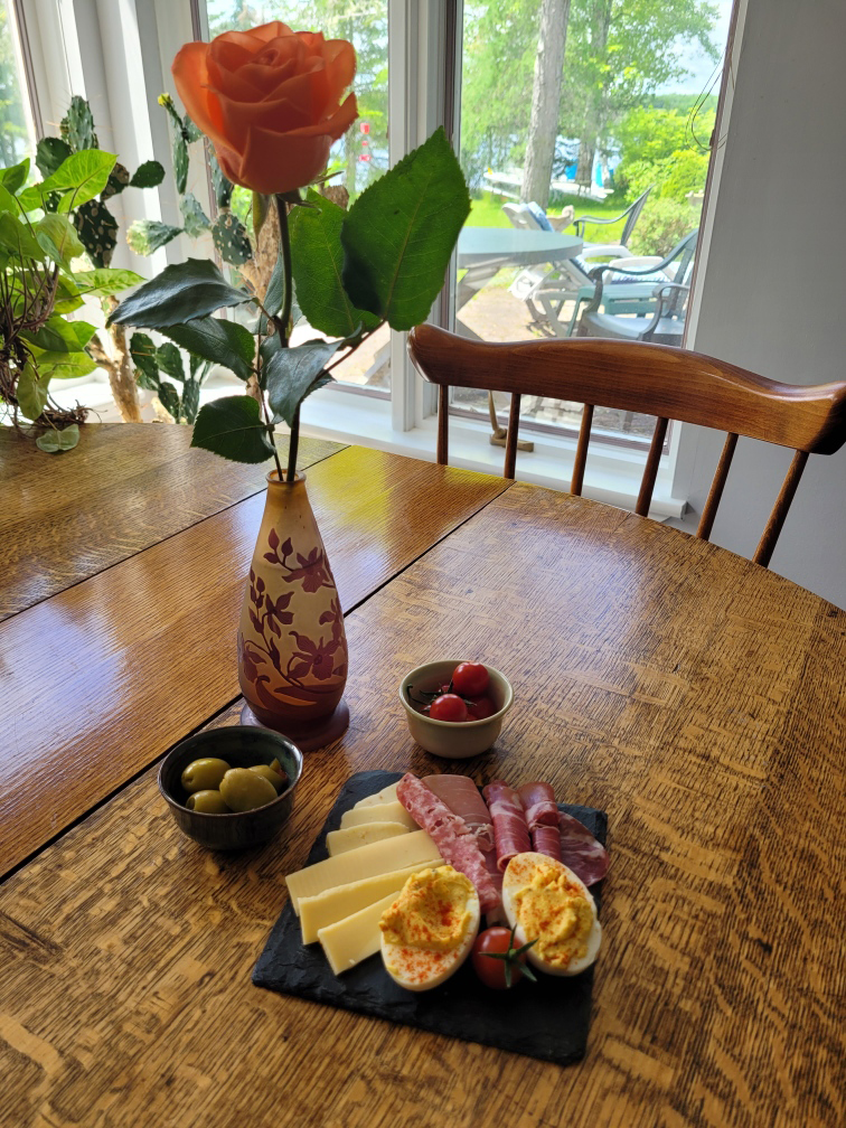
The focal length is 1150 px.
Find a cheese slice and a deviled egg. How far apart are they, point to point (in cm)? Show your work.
Cheese slice: pixel (363, 864), depth ≈ 52.9 cm
Deviled egg: pixel (430, 928), depth ≈ 48.5 cm
Gap in the image plane ≈ 3.4 cm
Depth gap = 52.9 - 48.5 = 4.4 cm
Distance = √(gap in the image plane² + depth gap²) = √(3.4² + 4.4²) = 5.6 cm
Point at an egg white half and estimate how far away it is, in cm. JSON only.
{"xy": [522, 938], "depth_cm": 48.1}
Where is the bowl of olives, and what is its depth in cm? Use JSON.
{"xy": [232, 786], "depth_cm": 53.7}
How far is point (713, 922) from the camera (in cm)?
51.3
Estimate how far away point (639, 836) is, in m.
0.560
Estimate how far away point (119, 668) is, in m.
0.695
